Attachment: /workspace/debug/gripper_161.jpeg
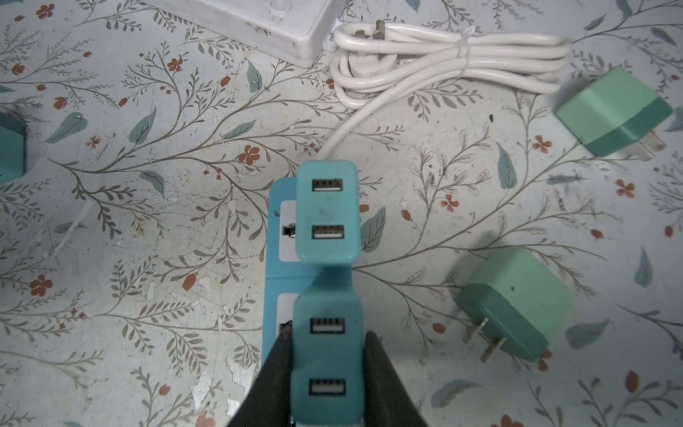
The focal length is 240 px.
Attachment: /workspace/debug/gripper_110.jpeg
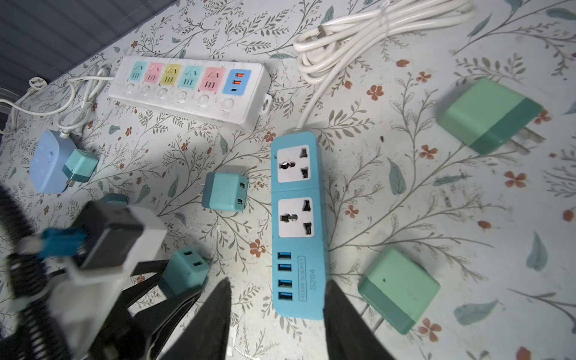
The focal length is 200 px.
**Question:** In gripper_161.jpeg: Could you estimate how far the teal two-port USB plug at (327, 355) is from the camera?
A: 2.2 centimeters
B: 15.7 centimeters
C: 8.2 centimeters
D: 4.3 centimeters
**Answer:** C: 8.2 centimeters

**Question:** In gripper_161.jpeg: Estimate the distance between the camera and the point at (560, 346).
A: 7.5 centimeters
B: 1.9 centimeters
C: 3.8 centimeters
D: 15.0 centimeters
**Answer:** D: 15.0 centimeters

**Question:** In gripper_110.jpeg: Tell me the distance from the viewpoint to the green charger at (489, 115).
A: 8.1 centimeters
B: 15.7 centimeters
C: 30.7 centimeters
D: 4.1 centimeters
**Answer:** B: 15.7 centimeters

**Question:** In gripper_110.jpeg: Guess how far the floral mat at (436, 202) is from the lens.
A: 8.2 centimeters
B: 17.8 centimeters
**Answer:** B: 17.8 centimeters

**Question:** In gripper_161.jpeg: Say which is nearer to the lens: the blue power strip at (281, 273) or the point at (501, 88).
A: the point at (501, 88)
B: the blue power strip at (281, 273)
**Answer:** B: the blue power strip at (281, 273)

